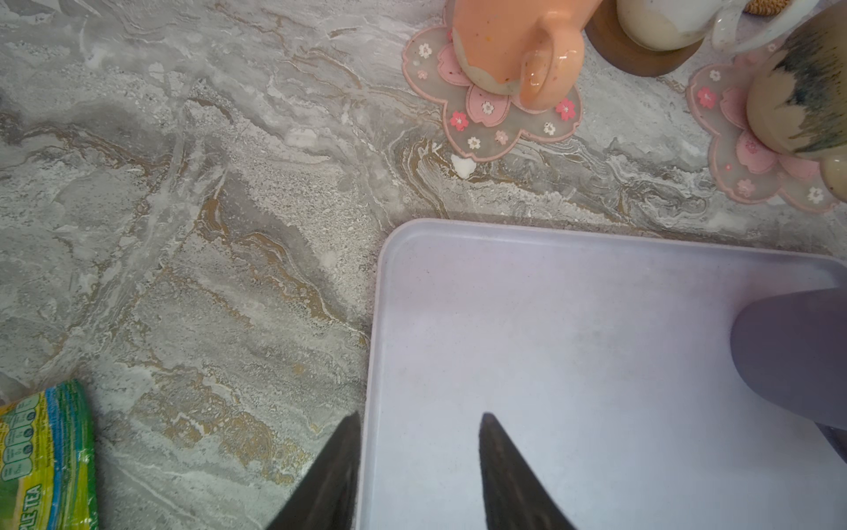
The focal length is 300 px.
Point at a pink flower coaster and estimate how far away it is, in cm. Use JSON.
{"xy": [486, 120], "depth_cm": 24.4}
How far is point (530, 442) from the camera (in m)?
0.211
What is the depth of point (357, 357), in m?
0.214
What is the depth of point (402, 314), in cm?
21.7
